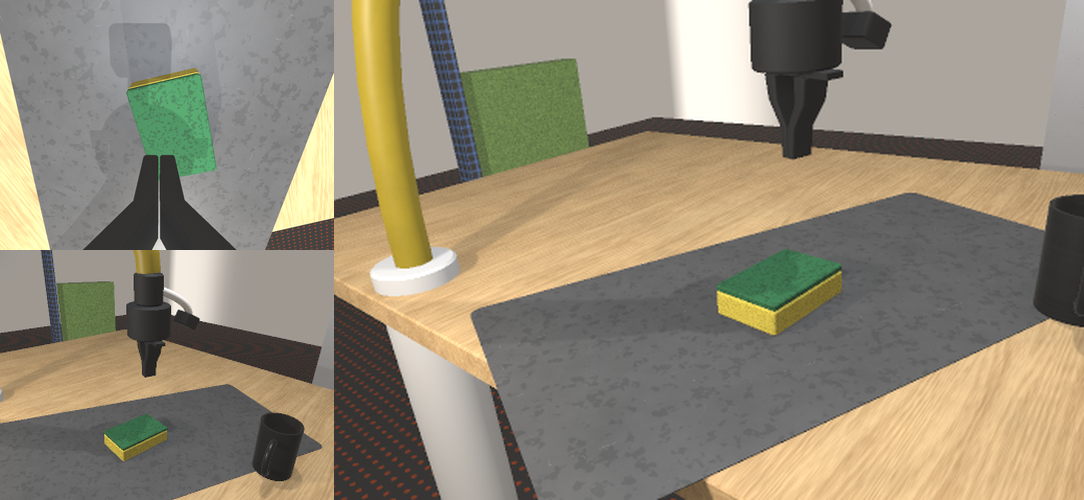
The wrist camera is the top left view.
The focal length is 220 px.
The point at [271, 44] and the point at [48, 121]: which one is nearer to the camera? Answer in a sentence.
The nearer one is the point at [271, 44].
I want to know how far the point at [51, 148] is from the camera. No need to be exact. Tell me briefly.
Close to 26 cm.
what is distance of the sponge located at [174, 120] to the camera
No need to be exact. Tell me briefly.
About 21 cm.
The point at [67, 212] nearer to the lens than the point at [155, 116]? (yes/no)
No.
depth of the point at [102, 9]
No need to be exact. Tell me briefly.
20 cm or so.
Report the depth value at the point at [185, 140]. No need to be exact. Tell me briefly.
22 cm, roughly.
